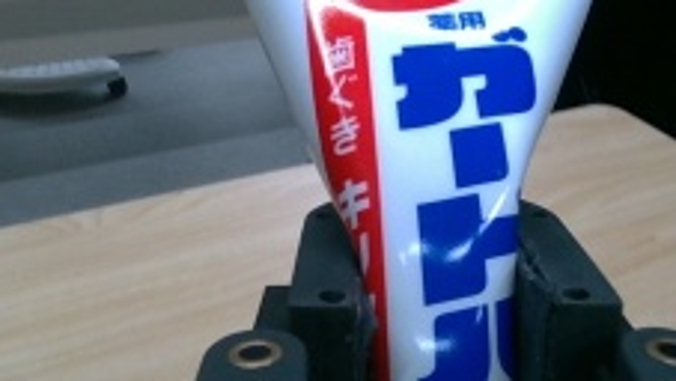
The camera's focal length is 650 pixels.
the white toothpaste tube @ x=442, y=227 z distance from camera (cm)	8.5
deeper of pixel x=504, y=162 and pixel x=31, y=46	pixel x=31, y=46
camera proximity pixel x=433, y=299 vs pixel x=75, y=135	pixel x=433, y=299
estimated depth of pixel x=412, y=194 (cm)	8.5
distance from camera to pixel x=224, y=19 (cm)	145.7
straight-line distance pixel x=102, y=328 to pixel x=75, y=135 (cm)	150.5
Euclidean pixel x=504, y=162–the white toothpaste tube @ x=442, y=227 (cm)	1.3
